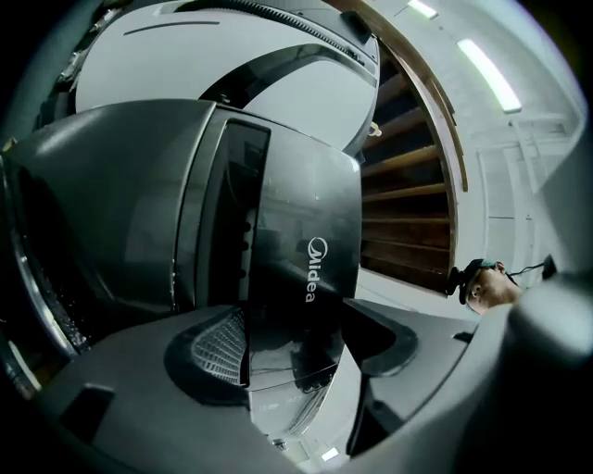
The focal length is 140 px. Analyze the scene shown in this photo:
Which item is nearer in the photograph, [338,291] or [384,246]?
[338,291]

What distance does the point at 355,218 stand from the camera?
0.345 ft

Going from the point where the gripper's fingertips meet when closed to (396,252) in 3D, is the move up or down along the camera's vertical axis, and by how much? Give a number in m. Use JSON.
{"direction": "down", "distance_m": 0.156}

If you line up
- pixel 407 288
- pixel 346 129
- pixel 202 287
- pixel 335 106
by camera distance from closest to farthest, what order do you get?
pixel 202 287 < pixel 335 106 < pixel 346 129 < pixel 407 288

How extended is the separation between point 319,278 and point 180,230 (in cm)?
9.0

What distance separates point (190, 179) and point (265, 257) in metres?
0.064

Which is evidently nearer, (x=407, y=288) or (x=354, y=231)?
(x=354, y=231)

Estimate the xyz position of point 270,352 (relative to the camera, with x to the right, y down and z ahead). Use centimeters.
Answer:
(-1.8, 8.0, 7.7)

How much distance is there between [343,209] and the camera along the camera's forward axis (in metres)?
0.102

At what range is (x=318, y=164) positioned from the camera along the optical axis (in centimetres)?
9.6

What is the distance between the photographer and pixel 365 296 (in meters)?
1.737

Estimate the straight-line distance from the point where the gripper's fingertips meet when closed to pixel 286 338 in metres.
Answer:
0.036

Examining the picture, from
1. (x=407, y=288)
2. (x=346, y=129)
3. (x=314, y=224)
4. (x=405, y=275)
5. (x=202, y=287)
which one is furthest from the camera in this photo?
(x=405, y=275)

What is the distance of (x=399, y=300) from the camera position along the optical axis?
4.178ft

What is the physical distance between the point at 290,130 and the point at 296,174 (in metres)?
0.037

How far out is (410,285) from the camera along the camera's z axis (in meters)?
1.228

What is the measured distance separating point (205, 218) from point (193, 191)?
1.7cm

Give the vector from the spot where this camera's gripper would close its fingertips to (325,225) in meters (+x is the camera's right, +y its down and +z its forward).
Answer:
(0.013, -0.060, -0.014)

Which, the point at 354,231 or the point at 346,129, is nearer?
the point at 354,231

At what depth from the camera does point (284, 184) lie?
87 mm

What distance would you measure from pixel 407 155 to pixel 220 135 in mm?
1302

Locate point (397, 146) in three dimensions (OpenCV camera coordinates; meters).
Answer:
(0.830, -0.725, 0.894)

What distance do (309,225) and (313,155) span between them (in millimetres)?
52

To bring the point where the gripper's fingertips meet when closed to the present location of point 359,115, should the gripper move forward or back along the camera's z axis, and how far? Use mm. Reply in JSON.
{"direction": "forward", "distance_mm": 165}

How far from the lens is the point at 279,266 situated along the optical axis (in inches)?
3.24

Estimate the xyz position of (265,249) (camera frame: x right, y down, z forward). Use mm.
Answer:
(-18, 9, 80)

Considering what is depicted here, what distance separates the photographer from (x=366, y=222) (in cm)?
173.0
